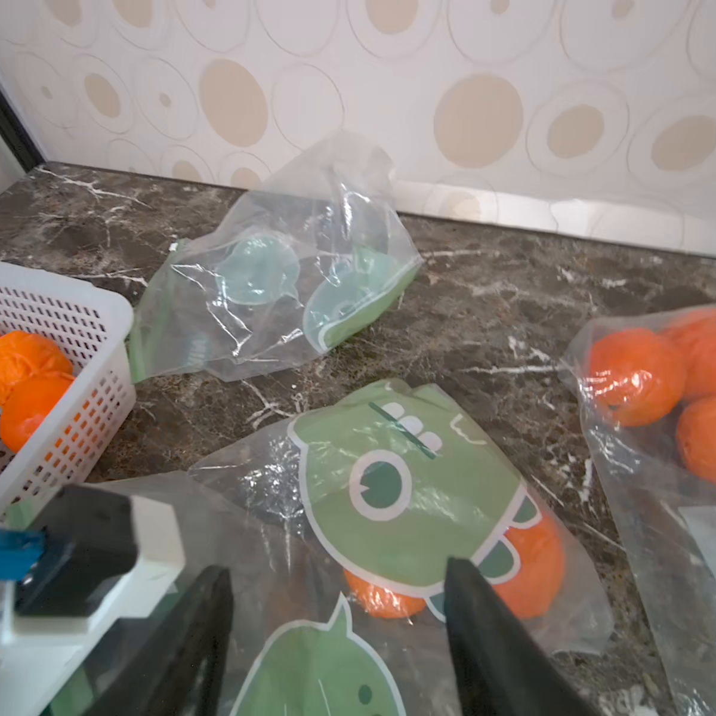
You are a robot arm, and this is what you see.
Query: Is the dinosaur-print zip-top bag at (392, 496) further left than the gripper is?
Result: No
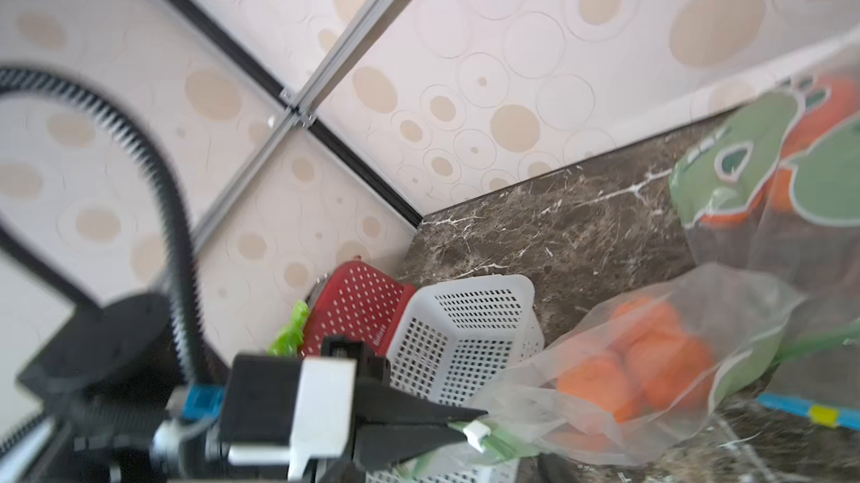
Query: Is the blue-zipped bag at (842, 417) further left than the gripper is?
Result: No
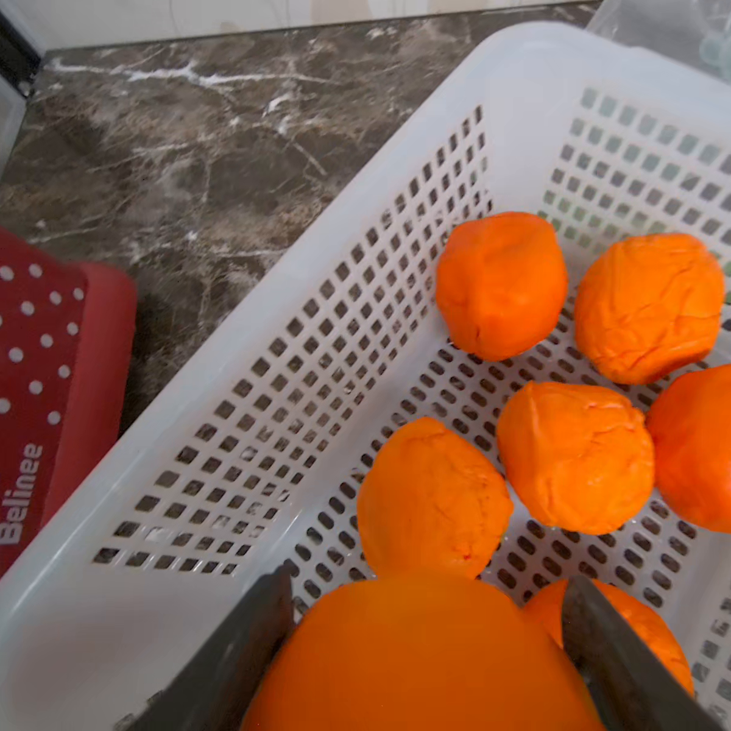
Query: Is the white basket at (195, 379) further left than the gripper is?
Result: Yes
